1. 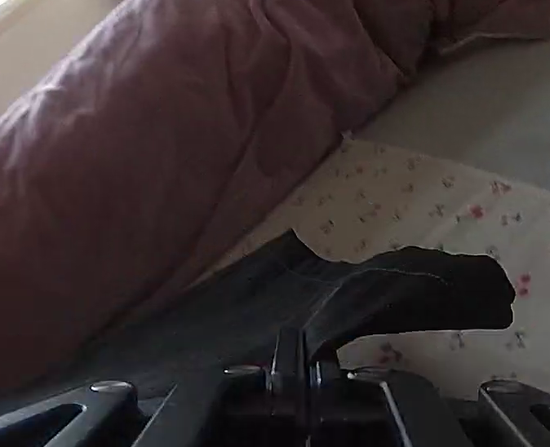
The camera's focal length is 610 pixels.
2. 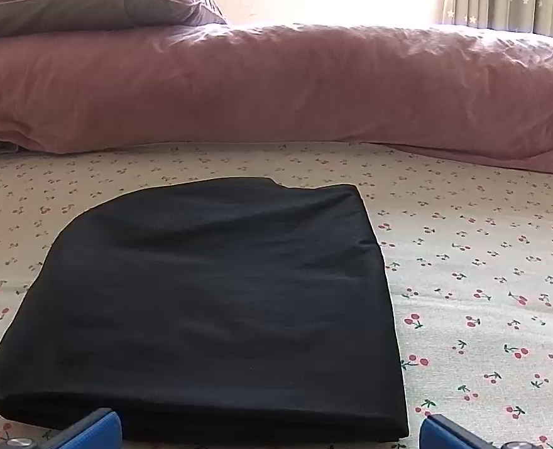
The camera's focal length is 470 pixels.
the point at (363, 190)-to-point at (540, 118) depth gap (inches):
4.7
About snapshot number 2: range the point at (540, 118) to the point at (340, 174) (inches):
14.6
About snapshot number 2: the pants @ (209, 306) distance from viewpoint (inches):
11.8
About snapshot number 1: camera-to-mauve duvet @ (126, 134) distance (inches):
19.6
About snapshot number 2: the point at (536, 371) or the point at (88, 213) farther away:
point at (88, 213)
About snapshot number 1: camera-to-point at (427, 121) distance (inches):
18.6
